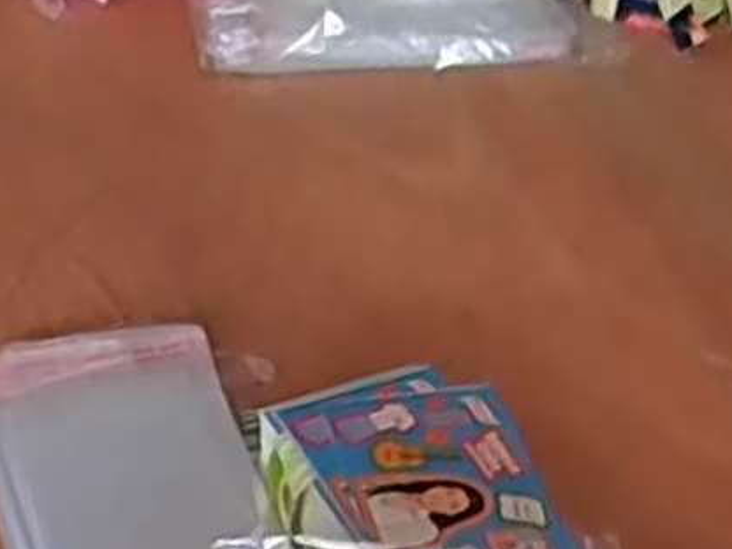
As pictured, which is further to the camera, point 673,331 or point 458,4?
point 458,4

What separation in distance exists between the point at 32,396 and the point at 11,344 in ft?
0.099

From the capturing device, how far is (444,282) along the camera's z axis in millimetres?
538

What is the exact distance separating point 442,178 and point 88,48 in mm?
210

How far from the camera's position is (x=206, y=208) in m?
0.568

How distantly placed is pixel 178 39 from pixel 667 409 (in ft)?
1.136

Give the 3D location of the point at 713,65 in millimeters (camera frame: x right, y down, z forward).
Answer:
(197, -118, 739)

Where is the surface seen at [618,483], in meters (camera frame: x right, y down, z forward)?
(0.088, 0.073, 0.449)

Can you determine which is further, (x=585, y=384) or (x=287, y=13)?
(x=287, y=13)

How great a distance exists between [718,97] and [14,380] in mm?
427

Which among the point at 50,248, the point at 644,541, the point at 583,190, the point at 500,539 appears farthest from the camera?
the point at 583,190

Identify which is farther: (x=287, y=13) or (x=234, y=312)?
(x=287, y=13)

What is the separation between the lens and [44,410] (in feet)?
1.450

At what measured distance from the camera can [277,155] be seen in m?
0.614

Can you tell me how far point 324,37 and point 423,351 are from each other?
0.236 metres

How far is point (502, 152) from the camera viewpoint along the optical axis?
63.3 cm

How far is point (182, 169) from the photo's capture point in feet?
1.954

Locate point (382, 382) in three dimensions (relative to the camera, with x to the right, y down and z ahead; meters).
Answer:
(0.006, 0.036, 0.423)

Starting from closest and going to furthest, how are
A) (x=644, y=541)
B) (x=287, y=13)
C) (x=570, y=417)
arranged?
(x=644, y=541), (x=570, y=417), (x=287, y=13)

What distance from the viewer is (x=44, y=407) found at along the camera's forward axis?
443 millimetres

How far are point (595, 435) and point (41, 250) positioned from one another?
23.7cm

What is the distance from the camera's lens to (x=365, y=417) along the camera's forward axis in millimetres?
406

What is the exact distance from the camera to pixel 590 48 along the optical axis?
2.396 ft
